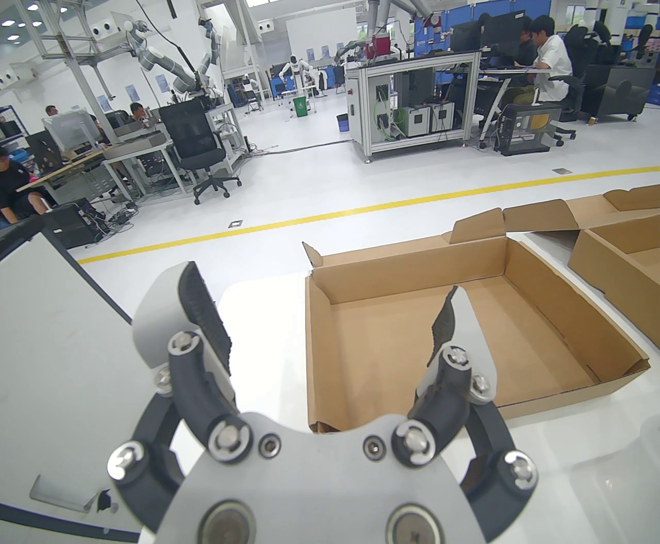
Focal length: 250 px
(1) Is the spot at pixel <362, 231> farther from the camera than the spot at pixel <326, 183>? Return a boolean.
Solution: false
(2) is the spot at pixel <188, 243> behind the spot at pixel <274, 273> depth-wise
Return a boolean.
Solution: true
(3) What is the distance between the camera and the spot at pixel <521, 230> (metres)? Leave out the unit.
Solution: 0.47
